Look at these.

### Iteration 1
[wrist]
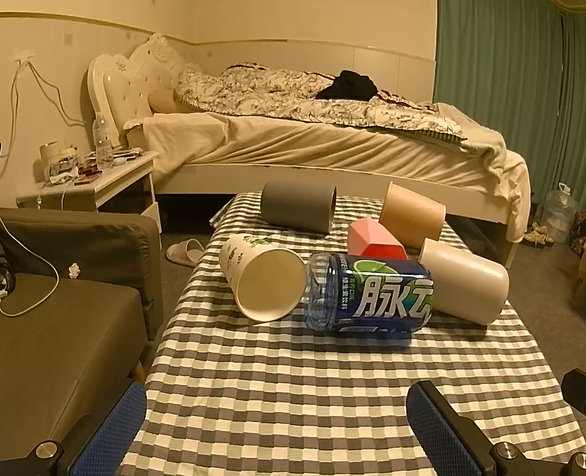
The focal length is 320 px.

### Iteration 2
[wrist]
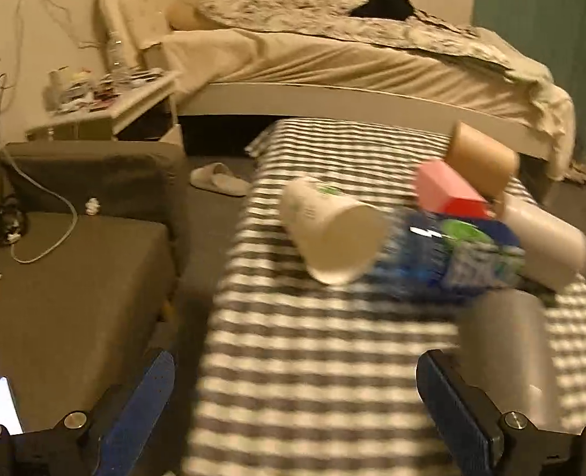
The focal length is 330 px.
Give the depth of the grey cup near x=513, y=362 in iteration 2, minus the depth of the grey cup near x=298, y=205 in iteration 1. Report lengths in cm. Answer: -30 centimetres.
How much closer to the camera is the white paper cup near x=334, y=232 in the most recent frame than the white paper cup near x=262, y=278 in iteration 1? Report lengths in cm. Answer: 4 centimetres.
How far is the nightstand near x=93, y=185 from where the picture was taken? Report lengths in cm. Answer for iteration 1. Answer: 83 centimetres.
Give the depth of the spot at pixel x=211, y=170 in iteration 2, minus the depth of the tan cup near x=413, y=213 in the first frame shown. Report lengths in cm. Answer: 89 centimetres.
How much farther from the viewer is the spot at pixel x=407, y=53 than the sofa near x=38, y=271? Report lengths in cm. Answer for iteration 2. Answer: 56 centimetres.
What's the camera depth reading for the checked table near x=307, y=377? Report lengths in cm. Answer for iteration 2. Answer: 20 centimetres.
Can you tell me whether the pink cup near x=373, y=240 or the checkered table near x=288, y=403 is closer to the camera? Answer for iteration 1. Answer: The checkered table.
